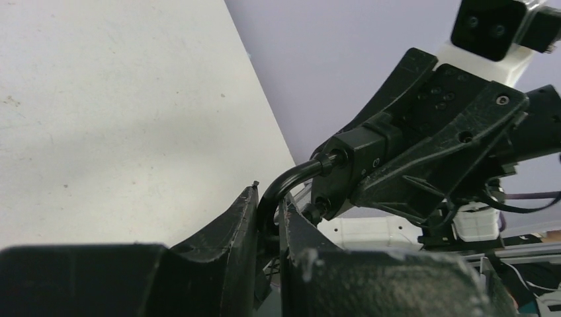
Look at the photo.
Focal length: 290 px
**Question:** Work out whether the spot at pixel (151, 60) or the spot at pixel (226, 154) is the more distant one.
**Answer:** the spot at pixel (226, 154)

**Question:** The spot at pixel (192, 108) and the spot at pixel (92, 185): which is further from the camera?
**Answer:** the spot at pixel (192, 108)

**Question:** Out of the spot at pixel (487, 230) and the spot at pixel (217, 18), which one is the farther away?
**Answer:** the spot at pixel (217, 18)

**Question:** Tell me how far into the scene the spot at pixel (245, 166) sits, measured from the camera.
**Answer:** roughly 27.3in

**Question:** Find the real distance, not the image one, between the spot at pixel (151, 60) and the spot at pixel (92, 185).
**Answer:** roughly 11.0in

